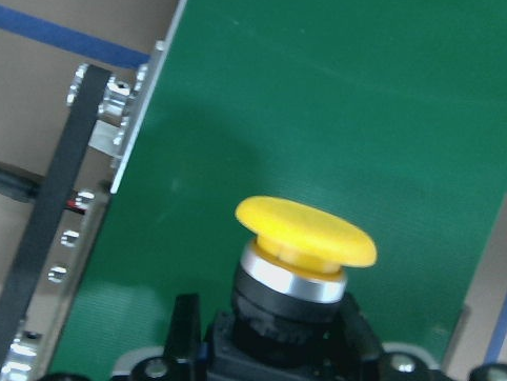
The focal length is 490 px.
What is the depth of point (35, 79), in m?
0.23
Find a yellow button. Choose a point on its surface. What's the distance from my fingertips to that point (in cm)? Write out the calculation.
Where the fingertips would meet: at (262, 322), depth ≈ 16.0 cm
Yellow button: at (304, 237), depth ≈ 12.6 cm
Forward = object depth - fingertip depth = 12.6 - 16.0 = -3.4 cm
Right of the fingertips ≈ 0.8 cm
Down from the fingertips ≈ -3.4 cm
Total distance = sqrt(forward^2 + right^2 + down^2) = sqrt((-3.4)^2 + 0.8^2 + (-3.4)^2) = 4.9 cm
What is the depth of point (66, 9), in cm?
22.7
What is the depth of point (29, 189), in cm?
22.4
